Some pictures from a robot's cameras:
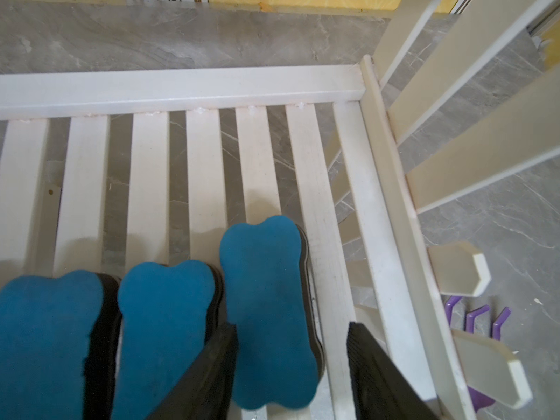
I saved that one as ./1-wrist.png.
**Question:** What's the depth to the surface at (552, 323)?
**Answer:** 26.6cm

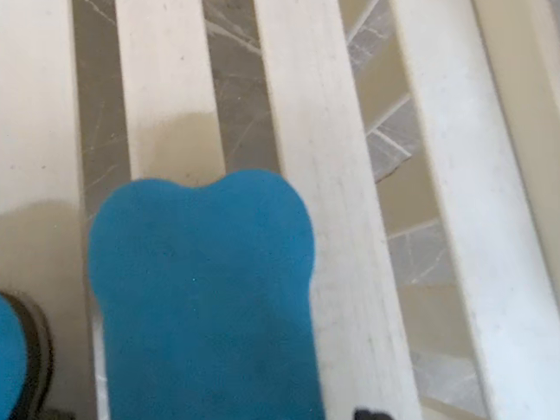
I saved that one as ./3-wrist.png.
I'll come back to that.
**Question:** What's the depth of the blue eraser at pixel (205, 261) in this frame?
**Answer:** 10.1cm

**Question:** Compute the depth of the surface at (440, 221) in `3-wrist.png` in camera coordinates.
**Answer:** 13.2cm

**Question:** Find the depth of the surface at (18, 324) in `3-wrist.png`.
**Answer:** 9.4cm

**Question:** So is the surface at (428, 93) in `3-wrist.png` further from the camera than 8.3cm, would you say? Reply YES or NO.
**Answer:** YES

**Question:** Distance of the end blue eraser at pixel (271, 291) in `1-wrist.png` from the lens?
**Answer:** 10.3cm

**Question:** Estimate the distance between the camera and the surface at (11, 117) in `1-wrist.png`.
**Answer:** 13.2cm

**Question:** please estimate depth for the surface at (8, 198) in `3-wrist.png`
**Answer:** 11.4cm

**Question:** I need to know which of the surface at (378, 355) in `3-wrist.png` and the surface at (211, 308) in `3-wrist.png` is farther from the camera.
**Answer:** the surface at (378, 355) in `3-wrist.png`

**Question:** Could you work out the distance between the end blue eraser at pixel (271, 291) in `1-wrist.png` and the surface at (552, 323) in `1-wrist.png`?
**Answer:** 37.5cm

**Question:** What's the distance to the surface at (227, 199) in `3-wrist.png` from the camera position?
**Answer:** 10.4cm

